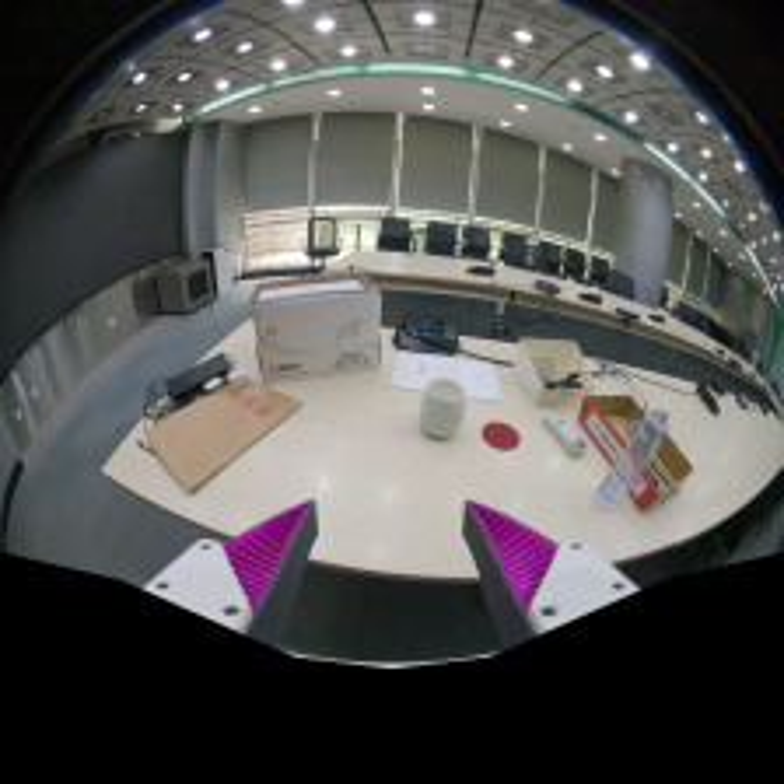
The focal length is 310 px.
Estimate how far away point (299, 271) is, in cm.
467.1
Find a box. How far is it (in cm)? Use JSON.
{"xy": [544, 362], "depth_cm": 80.1}
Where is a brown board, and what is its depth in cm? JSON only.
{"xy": [218, 432], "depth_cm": 58.5}
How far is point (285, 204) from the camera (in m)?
4.283
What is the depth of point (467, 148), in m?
3.945
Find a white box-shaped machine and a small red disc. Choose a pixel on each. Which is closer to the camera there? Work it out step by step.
White box-shaped machine: at (316, 334), depth ≈ 72.1 cm
Small red disc: at (502, 439), depth ≈ 63.9 cm
Depths: 63.9 < 72.1
Closer to the camera: small red disc
